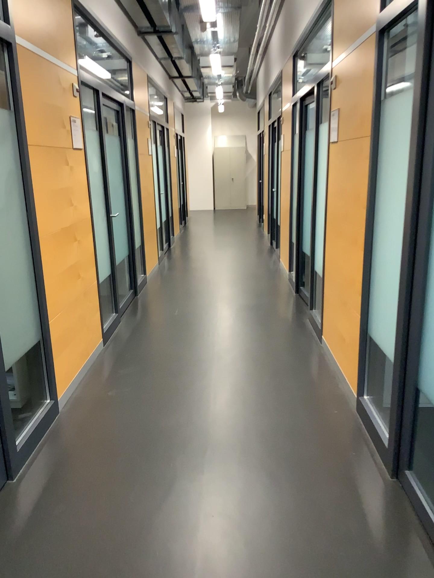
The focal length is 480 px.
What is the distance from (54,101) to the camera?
287cm

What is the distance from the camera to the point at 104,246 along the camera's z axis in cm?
410

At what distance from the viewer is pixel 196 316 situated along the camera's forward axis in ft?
15.1

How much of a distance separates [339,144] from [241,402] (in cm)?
180

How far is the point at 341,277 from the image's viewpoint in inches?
128

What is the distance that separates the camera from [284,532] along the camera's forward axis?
193 cm

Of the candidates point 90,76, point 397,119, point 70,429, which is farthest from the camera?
point 90,76

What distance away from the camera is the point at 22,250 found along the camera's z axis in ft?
8.16

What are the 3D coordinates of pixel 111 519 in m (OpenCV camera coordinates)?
(-0.45, 1.00, 2.03)

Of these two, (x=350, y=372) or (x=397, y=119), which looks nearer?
(x=397, y=119)

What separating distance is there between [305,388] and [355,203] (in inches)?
48.5

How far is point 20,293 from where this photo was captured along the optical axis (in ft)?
8.11

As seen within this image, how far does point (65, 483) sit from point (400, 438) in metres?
1.56

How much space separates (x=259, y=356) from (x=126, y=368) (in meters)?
1.01

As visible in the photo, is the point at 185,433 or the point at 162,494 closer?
the point at 162,494

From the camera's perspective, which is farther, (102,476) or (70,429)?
(70,429)

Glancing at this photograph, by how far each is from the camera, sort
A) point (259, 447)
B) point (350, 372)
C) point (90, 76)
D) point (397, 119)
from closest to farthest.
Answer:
point (397, 119) < point (259, 447) < point (350, 372) < point (90, 76)

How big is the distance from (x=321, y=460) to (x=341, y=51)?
8.25ft

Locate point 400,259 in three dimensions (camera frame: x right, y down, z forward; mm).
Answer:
(760, -95, 1977)

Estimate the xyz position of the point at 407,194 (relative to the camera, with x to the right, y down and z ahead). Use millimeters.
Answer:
(767, -356, 1924)

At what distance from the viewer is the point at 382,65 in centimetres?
226

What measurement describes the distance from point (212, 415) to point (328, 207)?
172 cm

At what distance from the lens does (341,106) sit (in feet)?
10.2
